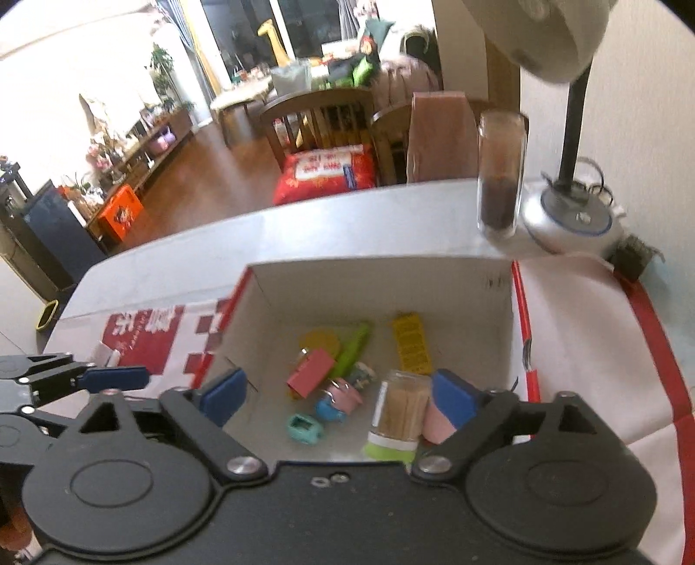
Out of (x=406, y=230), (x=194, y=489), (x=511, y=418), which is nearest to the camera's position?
(x=194, y=489)

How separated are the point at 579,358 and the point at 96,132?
3.73 meters

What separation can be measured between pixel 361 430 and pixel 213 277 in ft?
1.15

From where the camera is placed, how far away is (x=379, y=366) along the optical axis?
0.34 metres

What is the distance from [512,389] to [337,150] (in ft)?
3.51

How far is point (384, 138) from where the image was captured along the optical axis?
2.596 ft

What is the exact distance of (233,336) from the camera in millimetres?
302

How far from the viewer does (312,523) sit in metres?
0.04

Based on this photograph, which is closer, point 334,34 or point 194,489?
point 194,489

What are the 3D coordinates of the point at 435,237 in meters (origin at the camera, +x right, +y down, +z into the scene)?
(0.132, -0.086, 0.445)

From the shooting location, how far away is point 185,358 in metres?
0.41

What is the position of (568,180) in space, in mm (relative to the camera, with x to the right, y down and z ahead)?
(352, -183, 391)

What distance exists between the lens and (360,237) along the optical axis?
18.81 inches

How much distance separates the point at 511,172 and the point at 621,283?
0.713ft

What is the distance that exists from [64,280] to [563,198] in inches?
107.20

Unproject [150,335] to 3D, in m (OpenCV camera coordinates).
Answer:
(-0.309, 0.060, 0.454)

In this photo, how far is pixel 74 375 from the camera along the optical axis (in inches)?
5.84

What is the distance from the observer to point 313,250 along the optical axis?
483 millimetres

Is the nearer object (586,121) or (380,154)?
(586,121)

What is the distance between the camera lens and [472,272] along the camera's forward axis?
0.28m

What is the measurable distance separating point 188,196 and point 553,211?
2651 millimetres

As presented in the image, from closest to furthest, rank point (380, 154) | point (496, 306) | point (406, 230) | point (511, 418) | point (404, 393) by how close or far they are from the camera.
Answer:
point (511, 418)
point (404, 393)
point (496, 306)
point (406, 230)
point (380, 154)

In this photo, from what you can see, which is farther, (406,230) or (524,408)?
(406,230)
